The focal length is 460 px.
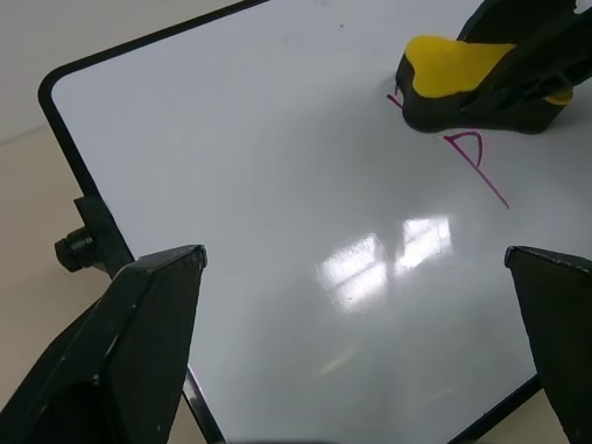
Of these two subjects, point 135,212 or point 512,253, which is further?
point 135,212

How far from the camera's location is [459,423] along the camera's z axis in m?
0.150

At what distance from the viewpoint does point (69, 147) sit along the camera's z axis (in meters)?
0.181

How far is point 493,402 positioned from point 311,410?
6.2 cm

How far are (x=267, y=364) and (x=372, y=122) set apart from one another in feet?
0.348

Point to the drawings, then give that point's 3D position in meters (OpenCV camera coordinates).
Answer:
(471, 162), at (0.073, -0.025, 0.188)

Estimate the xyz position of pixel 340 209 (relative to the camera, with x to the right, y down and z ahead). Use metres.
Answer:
(0.017, -0.005, 0.177)

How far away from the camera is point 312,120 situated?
192 mm

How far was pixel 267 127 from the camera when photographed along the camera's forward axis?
18.9 centimetres

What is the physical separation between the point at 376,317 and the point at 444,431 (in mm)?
43

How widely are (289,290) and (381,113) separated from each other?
0.087 meters

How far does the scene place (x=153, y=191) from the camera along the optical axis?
6.94 inches

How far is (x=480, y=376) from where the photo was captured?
0.156 metres

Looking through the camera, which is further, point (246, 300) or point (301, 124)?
point (301, 124)

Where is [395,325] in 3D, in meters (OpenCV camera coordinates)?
(0.035, 0.037, 0.161)

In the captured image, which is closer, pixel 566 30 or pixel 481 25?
pixel 566 30

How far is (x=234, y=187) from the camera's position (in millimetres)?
178

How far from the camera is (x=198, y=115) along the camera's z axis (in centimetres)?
19.0
